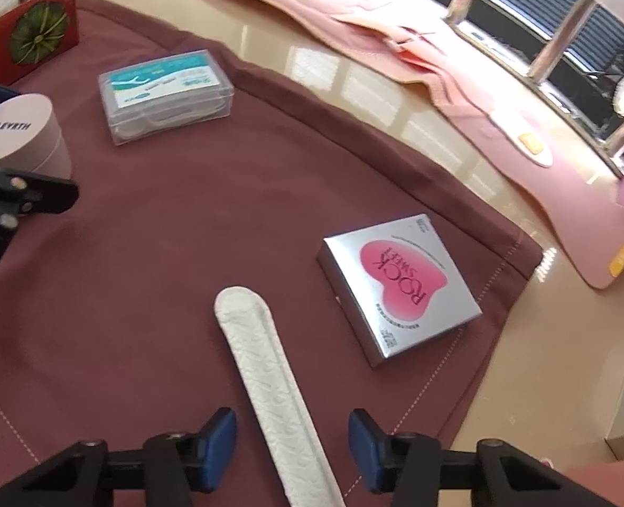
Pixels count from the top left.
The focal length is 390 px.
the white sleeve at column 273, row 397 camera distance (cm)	15
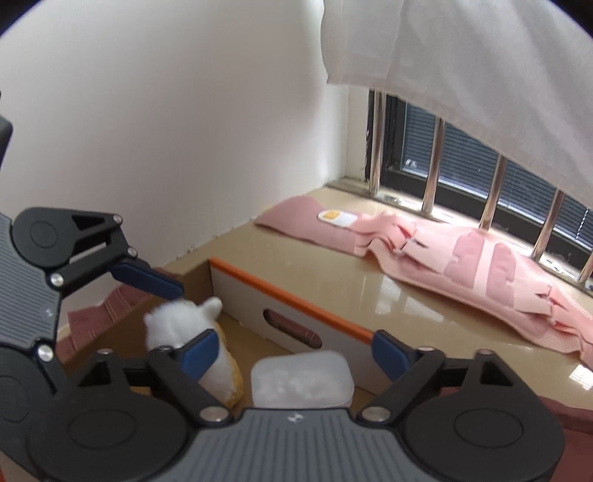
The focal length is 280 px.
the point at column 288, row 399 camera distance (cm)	16
